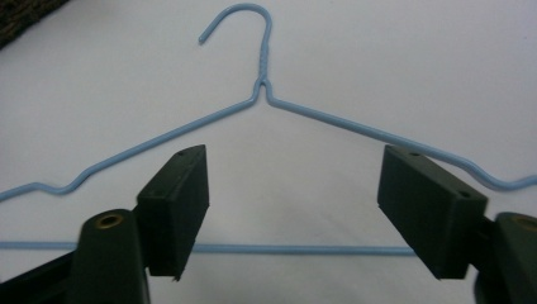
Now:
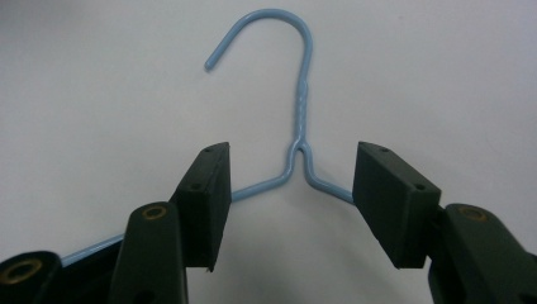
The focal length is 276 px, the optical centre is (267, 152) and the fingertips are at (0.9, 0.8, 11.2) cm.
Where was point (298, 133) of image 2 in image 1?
[261, 73]
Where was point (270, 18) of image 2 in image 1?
[244, 10]
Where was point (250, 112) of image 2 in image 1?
[229, 65]
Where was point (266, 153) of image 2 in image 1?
[240, 88]
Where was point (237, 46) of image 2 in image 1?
[221, 27]
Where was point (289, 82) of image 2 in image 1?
[256, 46]
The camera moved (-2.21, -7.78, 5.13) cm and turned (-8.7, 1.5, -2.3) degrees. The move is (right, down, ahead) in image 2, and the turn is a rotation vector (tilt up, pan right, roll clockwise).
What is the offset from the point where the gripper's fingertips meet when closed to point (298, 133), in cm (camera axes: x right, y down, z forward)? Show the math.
Same point in image 1: (261, 73)
Lens distortion: small
Corrected for the turn = (261, 73) rotated by (8.7, -1.5, 2.3) degrees = (257, 25)
Disparity in y = 25 − 133 = -108 px
Pixels from centre = 25 − 152 = -127 px
Depth = (focal length × move down − pixels from centre × move ahead) ÷ disparity = (276 × (-7.78) − (-127) × 5.13) ÷ (-108) = (-2147.28 − (-651.51)) ÷ (-108) = -1495.77 ÷ (-108) = 13.8 cm
Right of the camera = (x − centre x) × depth ÷ focal length = (298 − 267) × 13.8 ÷ 276 = 1.6 cm
Down from the camera = (y − centre y) × depth ÷ focal length = (133 − 152) × 13.8 ÷ 276 = -0.9 cm
Offset = (right, down, depth) − fingertips = (1.6, -0.9, 13.8) − (0.9, 0.8, 11.2) = (0.7, -1.7, 2.6) cm
Between the fingers? no
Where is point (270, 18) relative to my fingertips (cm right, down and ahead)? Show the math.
Same point in image 1: (244, 10)
Lens distortion: small
Corrected for the turn = (244, 10) rotated by (8.7, -1.5, 2.3) degrees = (241, -49)
Disparity in y = -49 − 18 = -67 px
Pixels from centre = -49 − 152 = -201 px
Depth = (focal length × move down − pixels from centre × move ahead) ÷ disparity = (276 × (-7.78) − (-201) × 5.13) ÷ (-67) = (-2147.28 − (-1031.13)) ÷ (-67) = -1116.15 ÷ (-67) = 16.7 cm
Right of the camera = (x − centre x) × depth ÷ focal length = (270 − 267) × 16.7 ÷ 276 = 0.2 cm
Down from the camera = (y − centre y) × depth ÷ focal length = (18 − 152) × 16.7 ÷ 276 = -8.1 cm
Offset = (right, down, depth) − fingertips = (0.2, -8.1, 16.7) − (0.9, 0.8, 11.2) = (-0.7, -8.9, 5.5) cm
Between the fingers? no
